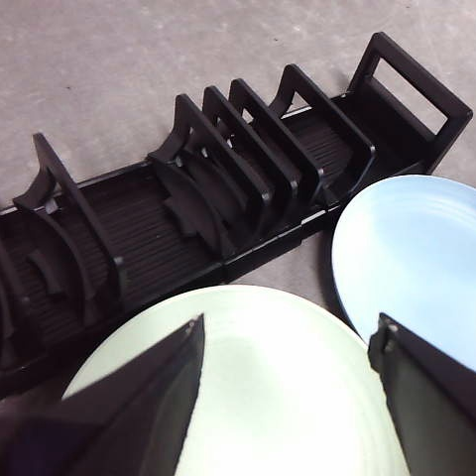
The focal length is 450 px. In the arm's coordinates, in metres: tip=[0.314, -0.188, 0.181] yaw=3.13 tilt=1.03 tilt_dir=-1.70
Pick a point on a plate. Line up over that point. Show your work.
Plate: pixel (425, 253)
Going straight down, the gripper lands at: (236, 459)
Gap right in the picture: about 0.147 m
Gap up in the picture: about 0.164 m
Picture right, in the arm's axes = (cos(yaw), sin(yaw)) = (cos(3.13), sin(3.13)) = (-1.000, 0.012)
Picture up, in the arm's axes = (-sin(yaw), cos(yaw)) = (-0.012, -1.000)
Move = gap right * picture right + gap up * picture up = 0.147 * (-1.000, 0.012) + 0.164 * (-0.012, -1.000) = (-0.149, -0.162) m
New position = tip + move = (0.314, -0.188) + (-0.149, -0.162) = (0.165, -0.350) m
Distance to move = sqrt((-0.149)^2 + (-0.162)^2) = 0.220 m
Already lined up (within 0.02 m)? 0.220 >= 0.02, so no
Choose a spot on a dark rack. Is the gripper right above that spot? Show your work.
Dark rack: pixel (218, 158)
Going straight down, the gripper lands at: (236, 459)
Gap right in the picture: about -0.033 m
Gap up in the picture: about 0.172 m
Picture right, in the arm's axes = (cos(yaw), sin(yaw)) = (cos(3.13), sin(3.13)) = (-1.000, 0.012)
Picture up, in the arm's axes = (-sin(yaw), cos(yaw)) = (-0.012, -1.000)
Move = gap right * picture right + gap up * picture up = -0.033 * (-1.000, 0.012) + 0.172 * (-0.012, -1.000) = (0.031, -0.172) m
New position = tip + move = (0.314, -0.188) + (0.031, -0.172) = (0.345, -0.360) m
Distance to move = sqrt(0.031^2 + (-0.172)^2) = 0.175 m
Lined up (within 0.02 m)? 0.175 >= 0.02, so no
